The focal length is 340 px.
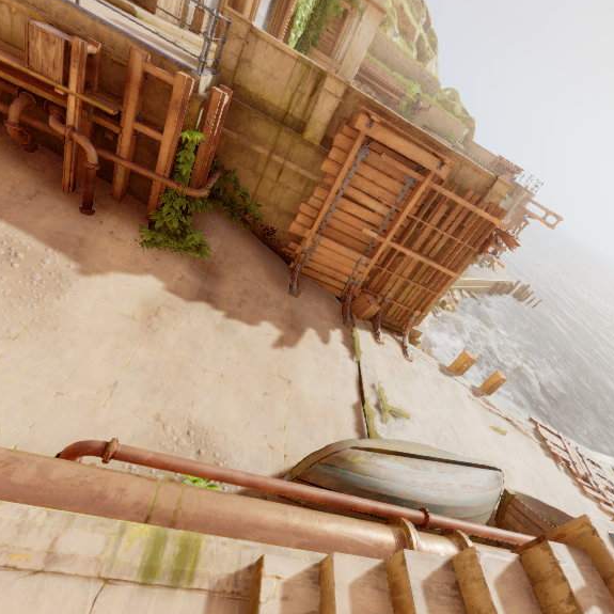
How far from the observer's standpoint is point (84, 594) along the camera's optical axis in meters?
2.14

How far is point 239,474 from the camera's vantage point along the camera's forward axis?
3.96 meters

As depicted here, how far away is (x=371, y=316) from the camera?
10.7 meters

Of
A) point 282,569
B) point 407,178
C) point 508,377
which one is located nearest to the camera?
point 282,569

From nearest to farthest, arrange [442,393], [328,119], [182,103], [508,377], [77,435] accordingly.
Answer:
[77,435]
[182,103]
[328,119]
[442,393]
[508,377]

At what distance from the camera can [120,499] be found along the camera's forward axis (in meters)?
3.20

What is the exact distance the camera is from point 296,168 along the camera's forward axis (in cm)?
893

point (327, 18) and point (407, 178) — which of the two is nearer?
point (407, 178)

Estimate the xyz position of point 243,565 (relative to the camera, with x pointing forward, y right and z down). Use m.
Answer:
(2.57, -0.47, 1.97)

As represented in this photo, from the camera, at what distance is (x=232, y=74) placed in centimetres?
789

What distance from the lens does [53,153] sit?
7.07 meters

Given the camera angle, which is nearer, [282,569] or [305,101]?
[282,569]

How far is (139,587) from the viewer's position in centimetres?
226

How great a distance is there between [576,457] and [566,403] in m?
10.6

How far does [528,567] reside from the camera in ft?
8.30

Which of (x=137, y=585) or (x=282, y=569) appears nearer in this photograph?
(x=137, y=585)

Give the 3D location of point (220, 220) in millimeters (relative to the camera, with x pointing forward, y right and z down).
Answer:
(9056, -2233, -2243)

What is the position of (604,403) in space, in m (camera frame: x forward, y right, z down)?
(25.78, 23.38, 7.55)

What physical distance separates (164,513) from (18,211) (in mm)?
5807

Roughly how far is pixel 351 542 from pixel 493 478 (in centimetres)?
431

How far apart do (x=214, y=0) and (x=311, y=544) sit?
15922 mm

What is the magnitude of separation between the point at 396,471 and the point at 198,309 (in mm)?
4723

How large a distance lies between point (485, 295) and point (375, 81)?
19868 mm
